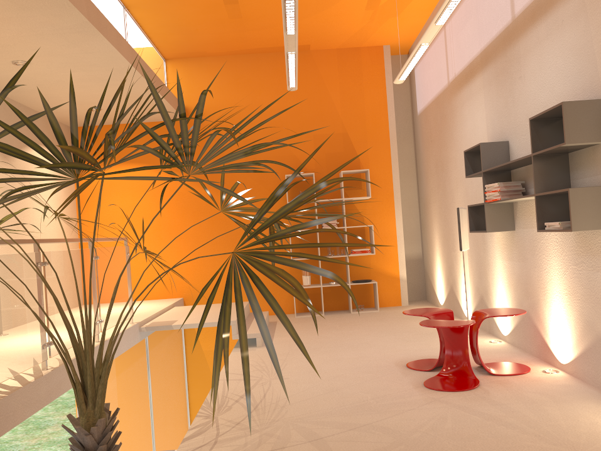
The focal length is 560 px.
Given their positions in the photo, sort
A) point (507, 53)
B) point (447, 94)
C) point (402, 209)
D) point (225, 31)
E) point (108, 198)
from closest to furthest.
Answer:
point (507, 53) → point (447, 94) → point (225, 31) → point (108, 198) → point (402, 209)

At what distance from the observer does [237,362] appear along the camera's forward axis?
523 cm

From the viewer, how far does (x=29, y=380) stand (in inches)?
140

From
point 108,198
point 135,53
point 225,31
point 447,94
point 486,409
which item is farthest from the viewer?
point 108,198

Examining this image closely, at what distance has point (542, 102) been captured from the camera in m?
4.17

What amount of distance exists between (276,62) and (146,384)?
15.8 feet

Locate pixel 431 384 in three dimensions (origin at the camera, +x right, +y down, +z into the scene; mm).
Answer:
(944, 1145, 3987)

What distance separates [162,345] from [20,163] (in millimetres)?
2753

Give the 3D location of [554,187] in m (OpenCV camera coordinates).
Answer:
(1.75, -0.26, 3.83)

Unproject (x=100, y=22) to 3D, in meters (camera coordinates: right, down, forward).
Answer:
(-1.68, -1.70, 4.71)

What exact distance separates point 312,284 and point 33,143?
21.0ft

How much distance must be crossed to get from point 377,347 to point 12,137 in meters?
4.73

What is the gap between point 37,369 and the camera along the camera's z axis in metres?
3.88

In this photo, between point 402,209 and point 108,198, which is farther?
point 402,209

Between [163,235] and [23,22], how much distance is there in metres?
4.16

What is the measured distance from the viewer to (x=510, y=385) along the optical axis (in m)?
3.87

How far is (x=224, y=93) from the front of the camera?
26.9ft

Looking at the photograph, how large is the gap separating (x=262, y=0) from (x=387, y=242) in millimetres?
3757

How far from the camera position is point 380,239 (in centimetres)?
819

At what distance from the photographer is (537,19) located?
4172mm

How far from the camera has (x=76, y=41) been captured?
483cm

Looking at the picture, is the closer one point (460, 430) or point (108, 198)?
point (460, 430)
